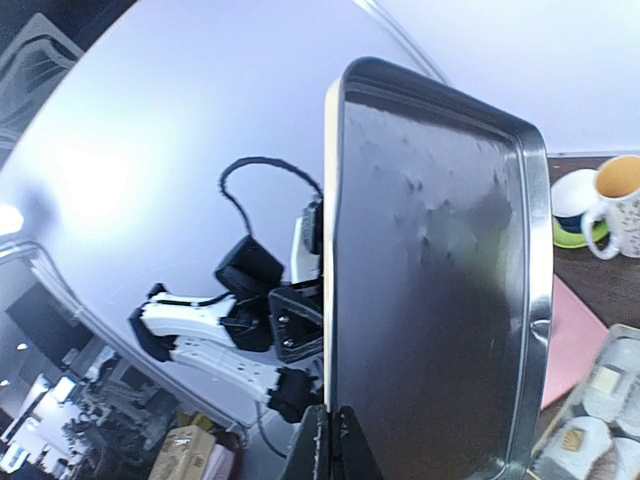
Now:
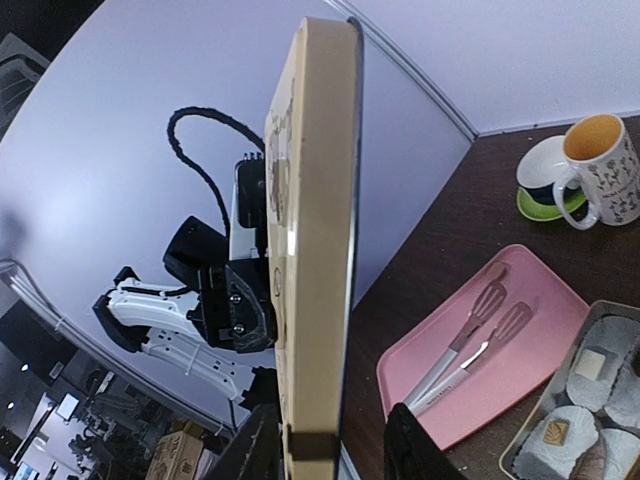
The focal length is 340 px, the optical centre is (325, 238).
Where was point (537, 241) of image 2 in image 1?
[562, 266]
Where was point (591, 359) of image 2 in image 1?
[606, 376]
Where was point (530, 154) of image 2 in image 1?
[560, 184]
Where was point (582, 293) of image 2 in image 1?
[602, 316]
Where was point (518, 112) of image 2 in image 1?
[546, 140]
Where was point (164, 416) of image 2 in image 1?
[168, 407]
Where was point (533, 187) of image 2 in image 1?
[562, 216]
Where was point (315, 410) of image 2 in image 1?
moved
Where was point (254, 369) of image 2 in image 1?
[279, 369]
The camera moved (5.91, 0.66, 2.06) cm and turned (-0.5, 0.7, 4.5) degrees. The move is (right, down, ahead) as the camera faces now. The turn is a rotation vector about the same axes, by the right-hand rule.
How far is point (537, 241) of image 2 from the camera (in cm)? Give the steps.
In image 1: (562, 266)
Lens distortion: too large to triangulate
Estimated depth ≈ 43.5 cm
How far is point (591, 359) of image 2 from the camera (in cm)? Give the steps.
In image 1: (606, 376)
Lens distortion: too large to triangulate
Estimated depth ≈ 24.9 cm
